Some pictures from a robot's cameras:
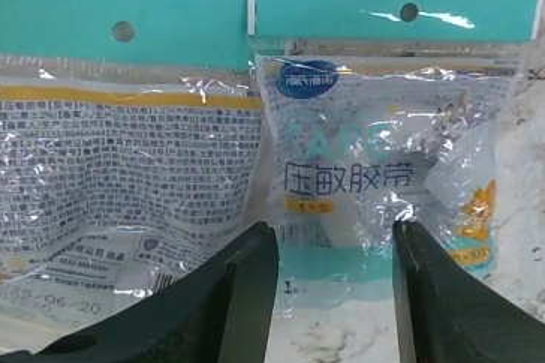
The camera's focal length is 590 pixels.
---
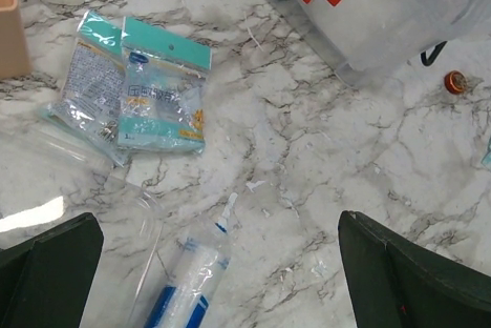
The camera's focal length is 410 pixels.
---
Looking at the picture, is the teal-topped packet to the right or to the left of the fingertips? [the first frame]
Right
